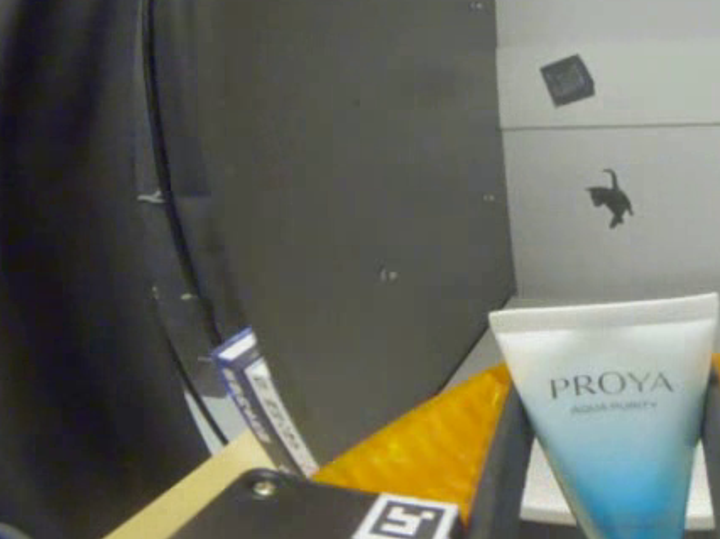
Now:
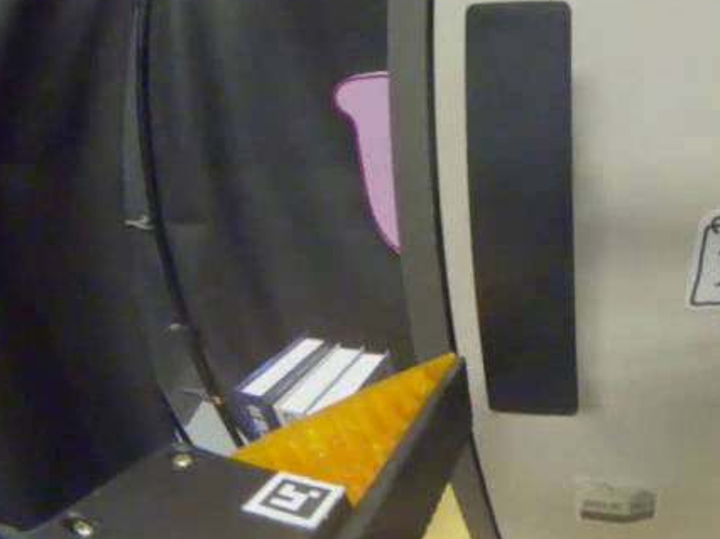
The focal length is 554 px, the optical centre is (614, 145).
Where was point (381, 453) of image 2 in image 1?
on the gripper
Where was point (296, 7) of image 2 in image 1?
out of view
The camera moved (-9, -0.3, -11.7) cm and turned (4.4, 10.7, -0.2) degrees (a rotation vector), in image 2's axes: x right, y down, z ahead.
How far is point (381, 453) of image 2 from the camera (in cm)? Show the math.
Match in image 1: it moves with the camera, so can't triangulate
Estimated depth ≈ 8.6 cm
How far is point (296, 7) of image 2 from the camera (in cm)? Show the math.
Match in image 1: out of view, so can't triangulate
Estimated depth ≈ 56.4 cm
